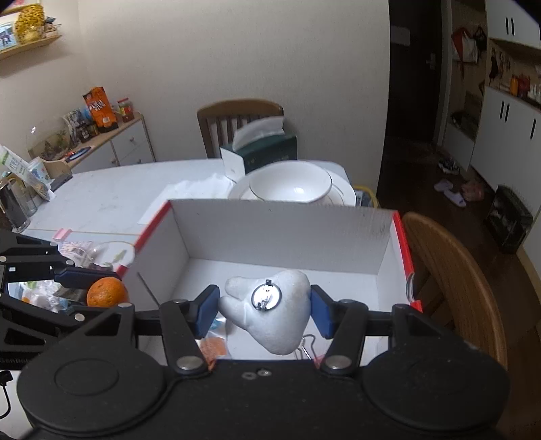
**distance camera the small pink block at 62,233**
45.2 cm

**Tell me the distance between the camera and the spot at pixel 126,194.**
55.3 cm

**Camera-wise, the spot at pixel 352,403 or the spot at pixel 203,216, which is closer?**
the spot at pixel 352,403

